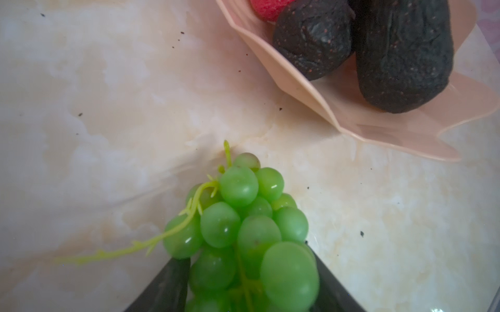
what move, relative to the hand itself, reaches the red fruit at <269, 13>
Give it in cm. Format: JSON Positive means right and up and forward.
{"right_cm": 2.1, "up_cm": 11.8, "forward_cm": 10.3}
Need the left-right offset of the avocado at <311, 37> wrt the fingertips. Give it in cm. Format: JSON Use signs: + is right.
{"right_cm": 4.2}
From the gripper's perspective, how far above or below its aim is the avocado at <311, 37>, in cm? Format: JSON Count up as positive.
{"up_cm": 10.0}
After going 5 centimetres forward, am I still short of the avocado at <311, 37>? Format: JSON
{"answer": true}
